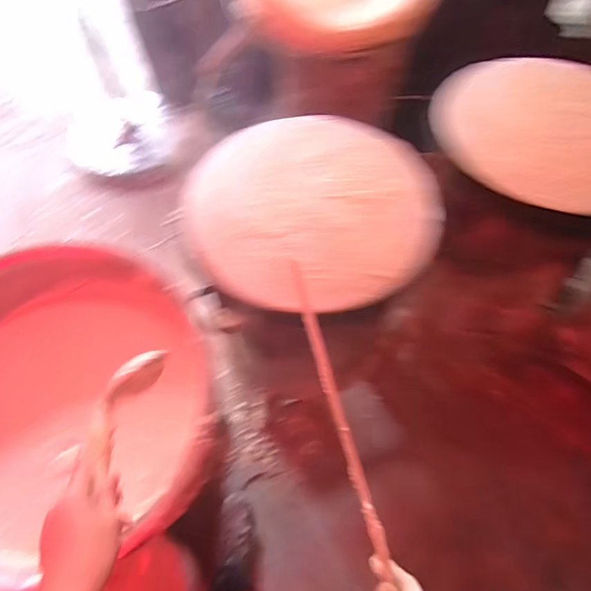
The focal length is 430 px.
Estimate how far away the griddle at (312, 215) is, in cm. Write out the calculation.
Edges: (180, 210), (443, 210)
Real span ≈ 40.5 cm
Span in the image = 443 - 180 = 263 px
Depth = focal length * real span / span in the image = 430 * 40.5 / 263 = 66.2 cm
